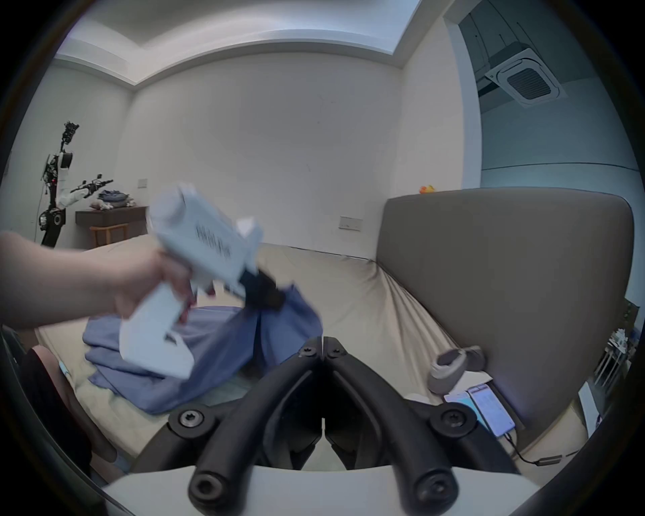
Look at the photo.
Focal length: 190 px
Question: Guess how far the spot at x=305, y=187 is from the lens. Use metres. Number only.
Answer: 1.391

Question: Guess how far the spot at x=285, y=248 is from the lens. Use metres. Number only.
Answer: 1.420

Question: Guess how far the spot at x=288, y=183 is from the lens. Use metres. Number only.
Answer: 1.381

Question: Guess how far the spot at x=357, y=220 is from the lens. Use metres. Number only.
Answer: 1.451

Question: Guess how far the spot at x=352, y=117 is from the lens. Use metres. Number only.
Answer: 1.243

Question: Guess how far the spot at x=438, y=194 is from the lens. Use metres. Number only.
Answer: 0.661

